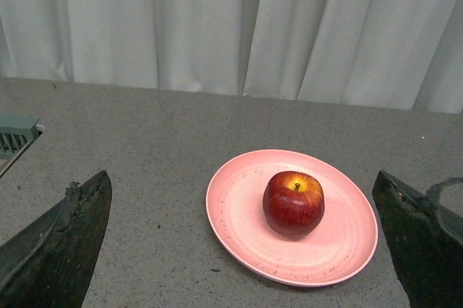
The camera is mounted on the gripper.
[INFO] the apple at (293, 198) lateral side relative to the gripper: right
[INFO] claw alignment to the plate at (337, 249) (cm): right: 15.3, down: 27.2
[INFO] the apple at (293, 198) forward offset from the jaw tips along the gripper's axis (cm): 20.2
